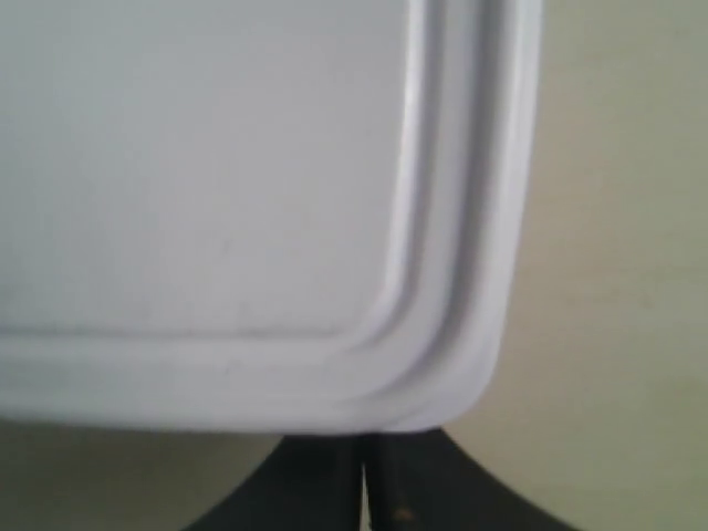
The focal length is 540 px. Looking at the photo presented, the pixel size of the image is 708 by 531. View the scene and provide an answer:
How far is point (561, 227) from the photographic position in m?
0.143

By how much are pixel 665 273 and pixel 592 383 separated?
0.033 m

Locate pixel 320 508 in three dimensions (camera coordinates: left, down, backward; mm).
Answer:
(4, 31, -65)

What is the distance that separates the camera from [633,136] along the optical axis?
137mm

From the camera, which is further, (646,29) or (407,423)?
(646,29)

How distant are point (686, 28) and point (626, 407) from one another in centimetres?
9.4

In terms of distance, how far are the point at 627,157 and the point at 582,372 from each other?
56 millimetres

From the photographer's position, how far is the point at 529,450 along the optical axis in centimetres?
14.3

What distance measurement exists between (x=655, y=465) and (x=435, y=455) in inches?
3.66

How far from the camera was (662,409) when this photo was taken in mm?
139

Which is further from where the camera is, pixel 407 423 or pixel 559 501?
pixel 559 501

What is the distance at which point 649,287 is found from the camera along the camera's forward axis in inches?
5.50

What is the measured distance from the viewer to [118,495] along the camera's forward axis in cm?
14.9

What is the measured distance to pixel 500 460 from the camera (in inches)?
5.64

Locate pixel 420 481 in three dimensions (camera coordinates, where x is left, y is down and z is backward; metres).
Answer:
(-0.009, 0.031, -0.071)

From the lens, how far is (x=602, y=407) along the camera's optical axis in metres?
0.140
